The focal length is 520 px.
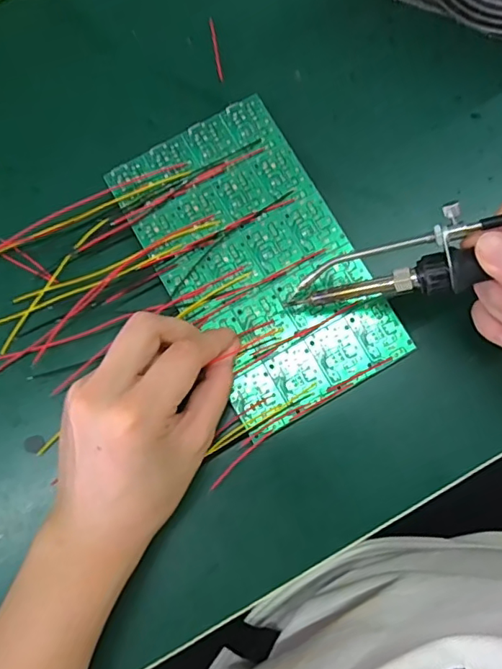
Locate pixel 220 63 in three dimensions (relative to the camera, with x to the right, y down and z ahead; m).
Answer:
(-0.020, -0.171, 0.330)

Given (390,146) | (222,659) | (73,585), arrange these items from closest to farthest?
(73,585), (390,146), (222,659)

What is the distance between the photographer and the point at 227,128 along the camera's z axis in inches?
12.05

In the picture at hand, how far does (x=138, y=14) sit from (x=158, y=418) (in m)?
0.269

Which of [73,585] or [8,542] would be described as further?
[8,542]

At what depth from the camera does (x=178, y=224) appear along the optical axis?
11.74 inches

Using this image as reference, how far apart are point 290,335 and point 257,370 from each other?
0.026 m

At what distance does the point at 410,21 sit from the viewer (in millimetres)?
334

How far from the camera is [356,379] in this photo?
0.283 metres

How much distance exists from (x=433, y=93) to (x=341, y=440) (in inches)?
8.77

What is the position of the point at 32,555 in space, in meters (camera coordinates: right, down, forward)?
(-0.104, 0.106, 0.250)

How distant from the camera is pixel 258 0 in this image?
0.341m

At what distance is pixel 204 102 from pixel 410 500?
263mm

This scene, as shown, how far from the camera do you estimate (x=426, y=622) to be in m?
0.245

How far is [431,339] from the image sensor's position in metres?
0.298

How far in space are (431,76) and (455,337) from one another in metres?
0.167

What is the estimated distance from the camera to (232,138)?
1.000 ft

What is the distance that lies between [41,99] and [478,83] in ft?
0.903

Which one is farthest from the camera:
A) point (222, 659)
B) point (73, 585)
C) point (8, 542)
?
point (222, 659)

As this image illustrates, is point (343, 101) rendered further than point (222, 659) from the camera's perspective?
No

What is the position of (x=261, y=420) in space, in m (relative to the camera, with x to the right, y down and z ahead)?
(0.005, 0.045, 0.278)

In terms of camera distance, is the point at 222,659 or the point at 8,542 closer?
the point at 8,542

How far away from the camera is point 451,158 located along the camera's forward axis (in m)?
0.321
